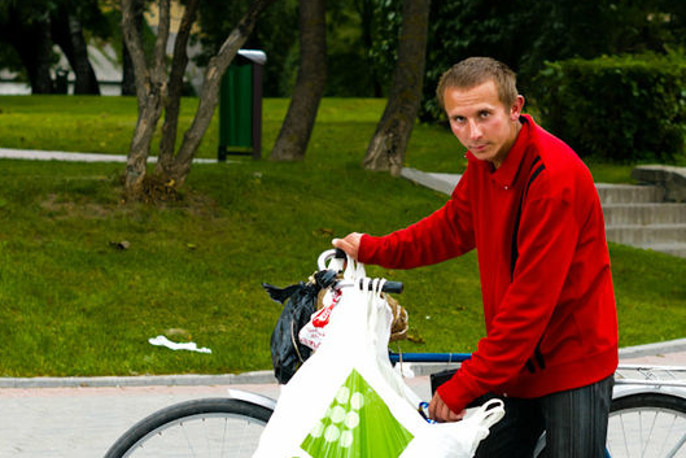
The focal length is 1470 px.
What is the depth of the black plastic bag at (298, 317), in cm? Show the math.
Endpoints: (337, 272), (280, 384)
Physical size ≈ 39.5 cm
Apparent size = √((337 - 280)² + (384 - 272)²) = 126 px
Distance from the camera = focal length · physical size / apparent size = 1470 · 39.5 / 126 = 460.8 cm
